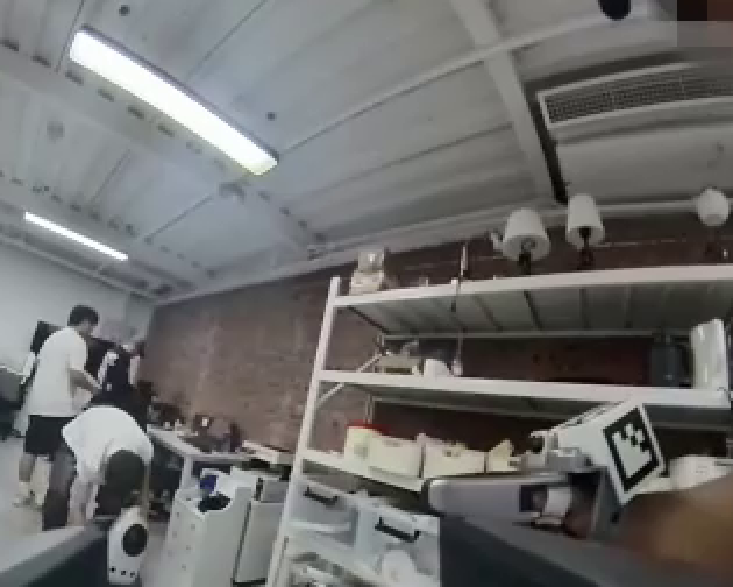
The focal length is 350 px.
**Question:** Would you say the spot at (422, 320) or the spot at (245, 413) is farther from the camera?
**Answer:** The spot at (245, 413).

**Question:** Hey, which is nearer the camera, the spot at (268, 271) or the spot at (252, 569)?
**Answer:** The spot at (252, 569).

**Question:** Check whether the distance from the camera to the spot at (198, 450) is below 160 centimeters. True or false?
**Answer:** False.

**Question:** What is the direct line distance between the spot at (422, 320) and the spot at (285, 474), in centimetres?
**Answer:** 137 centimeters.

